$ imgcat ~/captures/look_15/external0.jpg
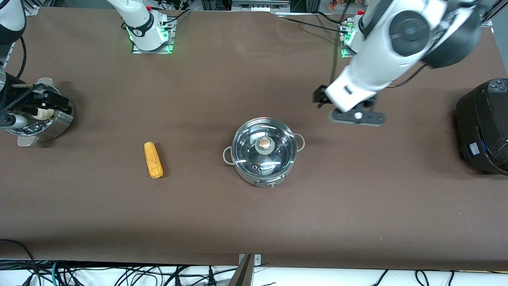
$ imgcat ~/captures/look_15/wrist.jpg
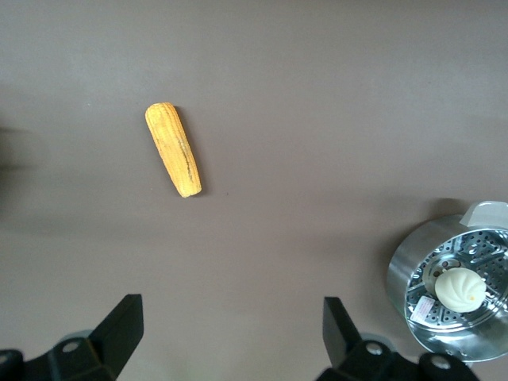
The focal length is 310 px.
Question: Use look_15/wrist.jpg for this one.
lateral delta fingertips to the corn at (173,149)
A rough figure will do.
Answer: left 11 cm

